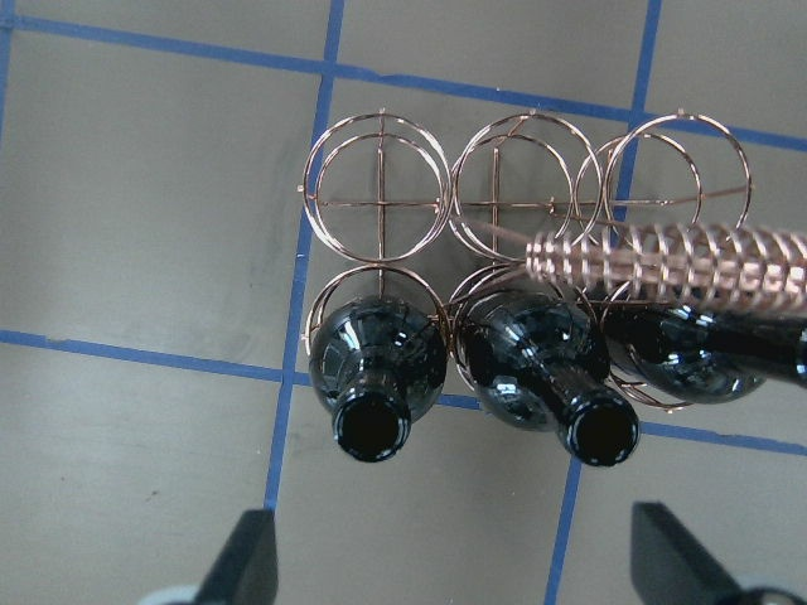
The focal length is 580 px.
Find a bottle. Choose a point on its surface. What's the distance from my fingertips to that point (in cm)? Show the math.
Where the fingertips would meet: pixel (450, 517), depth ≈ 16.0 cm
Bottle: pixel (380, 396), depth ≈ 20.2 cm
Forward = object depth − fingertip depth = 20.2 − 16.0 = 4.2 cm
Right of the fingertips ≈ -2.2 cm
Down from the fingertips ≈ -2.6 cm
Distance = √(forward² + right² + down²) = √(4.2² + (-2.2)² + (-2.6)²) = 5.4 cm
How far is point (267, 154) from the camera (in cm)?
44.2
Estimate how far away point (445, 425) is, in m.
0.463
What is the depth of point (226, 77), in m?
0.436
